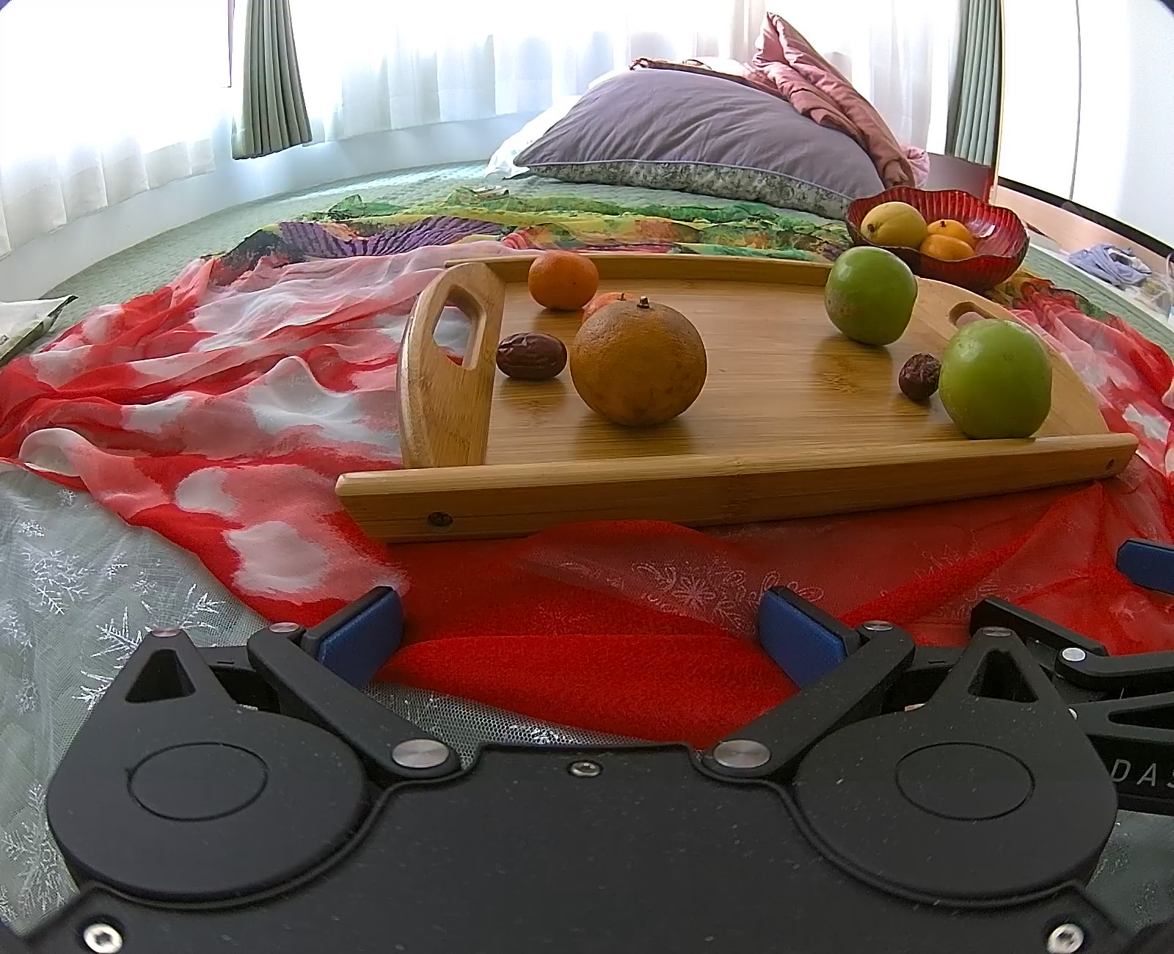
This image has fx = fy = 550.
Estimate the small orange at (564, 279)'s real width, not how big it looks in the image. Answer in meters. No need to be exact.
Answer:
Probably around 0.04 meters.
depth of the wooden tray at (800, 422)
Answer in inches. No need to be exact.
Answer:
Looks like 8 inches.
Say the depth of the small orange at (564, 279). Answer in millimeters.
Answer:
Maybe 295 millimeters.
